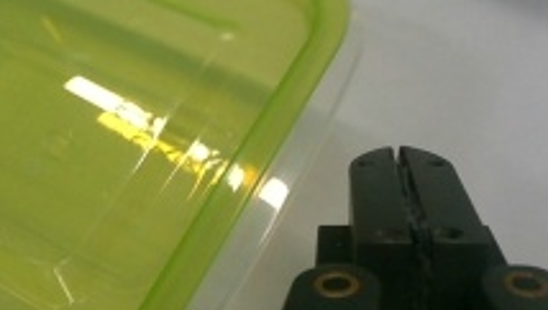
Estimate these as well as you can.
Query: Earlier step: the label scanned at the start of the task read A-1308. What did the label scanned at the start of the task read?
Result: The label read A-1308.
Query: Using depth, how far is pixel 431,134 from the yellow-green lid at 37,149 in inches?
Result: The distance is about 4.6 inches.
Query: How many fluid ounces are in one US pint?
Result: 16 fluid ounces
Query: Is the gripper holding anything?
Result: No, its jaws are closed with nothing held between them.
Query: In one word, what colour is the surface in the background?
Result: Grey
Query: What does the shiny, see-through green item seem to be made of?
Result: Clear plastic
